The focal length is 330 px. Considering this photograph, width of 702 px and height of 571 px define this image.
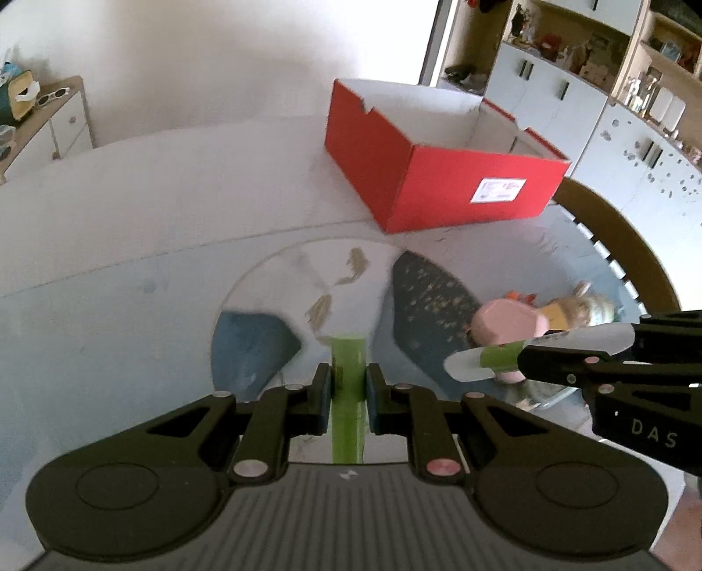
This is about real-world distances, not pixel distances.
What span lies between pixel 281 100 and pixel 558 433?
1.236 meters

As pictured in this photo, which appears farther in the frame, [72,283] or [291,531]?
[72,283]

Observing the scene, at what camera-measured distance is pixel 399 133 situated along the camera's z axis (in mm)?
259

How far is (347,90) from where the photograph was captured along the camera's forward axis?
1.058 feet

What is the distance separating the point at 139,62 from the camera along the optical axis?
0.690 m

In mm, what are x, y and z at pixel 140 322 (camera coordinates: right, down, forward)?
(-166, 24, 224)

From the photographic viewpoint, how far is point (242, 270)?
275 millimetres

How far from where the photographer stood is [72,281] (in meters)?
0.232

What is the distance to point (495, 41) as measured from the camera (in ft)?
6.549

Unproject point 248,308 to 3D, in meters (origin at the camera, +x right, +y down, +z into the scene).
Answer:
(-0.078, 0.013, 0.252)

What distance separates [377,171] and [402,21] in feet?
3.481

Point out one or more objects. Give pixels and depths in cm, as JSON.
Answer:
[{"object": "open red shoebox", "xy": [443, 162], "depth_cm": 26.7}, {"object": "pen", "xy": [496, 358], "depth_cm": 18.1}]

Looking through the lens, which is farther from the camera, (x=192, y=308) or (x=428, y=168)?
(x=428, y=168)

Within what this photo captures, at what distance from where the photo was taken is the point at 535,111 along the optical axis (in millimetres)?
1700

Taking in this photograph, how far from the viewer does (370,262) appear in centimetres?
30.5

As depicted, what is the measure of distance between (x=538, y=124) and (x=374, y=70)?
4.536 ft

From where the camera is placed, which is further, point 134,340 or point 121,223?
point 121,223

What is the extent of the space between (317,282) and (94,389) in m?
0.205
